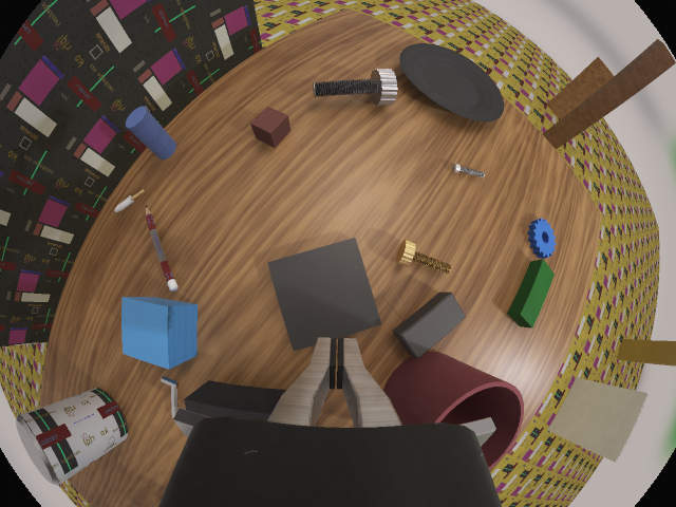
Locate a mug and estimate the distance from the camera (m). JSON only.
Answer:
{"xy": [446, 388], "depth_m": 0.110}

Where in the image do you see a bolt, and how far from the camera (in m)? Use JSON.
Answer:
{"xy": [409, 255], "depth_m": 0.170}

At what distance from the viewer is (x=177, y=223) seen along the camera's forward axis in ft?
0.589

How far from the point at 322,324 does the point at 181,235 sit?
5.55 inches

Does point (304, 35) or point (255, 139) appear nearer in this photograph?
point (255, 139)

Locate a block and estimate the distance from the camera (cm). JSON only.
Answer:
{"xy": [429, 324], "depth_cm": 15.9}

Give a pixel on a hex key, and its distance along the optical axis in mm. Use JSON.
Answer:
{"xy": [173, 393], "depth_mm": 151}

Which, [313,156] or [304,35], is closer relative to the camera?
[313,156]

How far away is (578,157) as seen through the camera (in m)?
1.354

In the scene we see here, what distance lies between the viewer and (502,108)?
20.8 cm

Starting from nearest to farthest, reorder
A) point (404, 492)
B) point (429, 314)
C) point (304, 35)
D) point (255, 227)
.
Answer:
point (404, 492) → point (429, 314) → point (255, 227) → point (304, 35)

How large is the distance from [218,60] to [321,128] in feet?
1.501

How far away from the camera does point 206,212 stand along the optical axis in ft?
0.599

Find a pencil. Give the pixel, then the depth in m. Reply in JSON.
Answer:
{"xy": [161, 251], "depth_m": 0.168}

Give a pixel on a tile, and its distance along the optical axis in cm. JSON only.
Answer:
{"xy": [324, 294], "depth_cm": 17.1}

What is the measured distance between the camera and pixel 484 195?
0.667 ft

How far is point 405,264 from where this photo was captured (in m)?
0.176

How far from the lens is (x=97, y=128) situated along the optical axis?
9.72 inches

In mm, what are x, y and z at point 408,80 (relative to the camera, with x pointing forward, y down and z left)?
(221, -198, -80)

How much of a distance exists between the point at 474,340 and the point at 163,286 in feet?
0.906

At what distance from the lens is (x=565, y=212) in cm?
21.3

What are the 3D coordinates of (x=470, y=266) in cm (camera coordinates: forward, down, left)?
(19.1, 1.2, -11.6)
